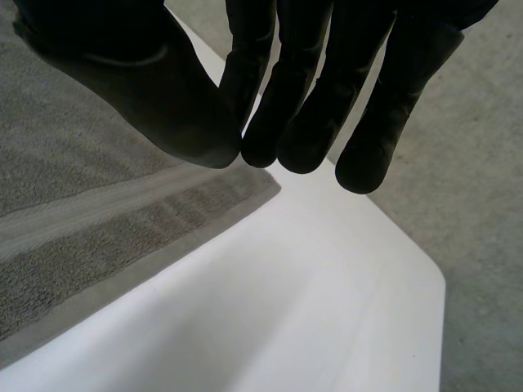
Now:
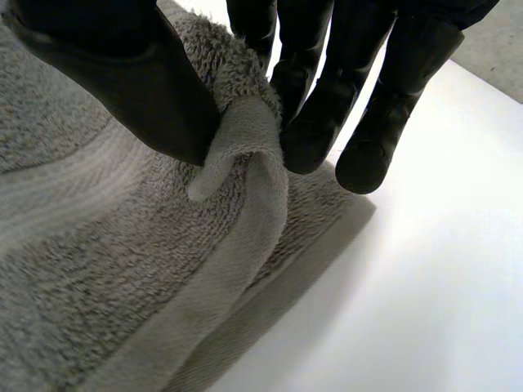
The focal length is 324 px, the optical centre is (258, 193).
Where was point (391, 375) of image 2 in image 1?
[268, 367]
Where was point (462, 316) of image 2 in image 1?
[311, 341]
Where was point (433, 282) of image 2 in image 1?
[298, 321]
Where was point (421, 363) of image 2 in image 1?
[284, 363]
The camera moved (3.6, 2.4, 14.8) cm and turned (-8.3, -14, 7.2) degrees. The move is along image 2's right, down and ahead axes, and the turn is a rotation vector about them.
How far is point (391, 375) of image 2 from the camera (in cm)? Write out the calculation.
Same point in image 1: (268, 367)
Lens distortion: small
With the camera's turn undone = (268, 367) rotated by (8.3, 14, -7.2) degrees = (365, 309)
Disparity in y = 309 - 375 = -66 px
Pixels from centre = 309 - 193 = 116 px
Depth = (focal length * move down - pixels from centre * move ahead) / disparity = (324 * 2.4 - 116 * 14.8) / (-66) = (777.6 - 1716.8) / (-66) = -939.2 / (-66) = 14.2 cm
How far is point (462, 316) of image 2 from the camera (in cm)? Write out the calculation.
Same point in image 1: (311, 341)
Lens distortion: small
With the camera's turn undone = (311, 341) rotated by (8.3, 14, -7.2) degrees = (408, 284)
Disparity in x = 408 - 462 = -54 px
Pixels from centre = 408 - 258 = 150 px
Depth = (focal length * move right - pixels from centre * move ahead) / disparity = (324 * 3.6 - 150 * 14.8) / (-54) = (1166.4 - 2220) / (-54) = -1053.6 / (-54) = 19.5 cm
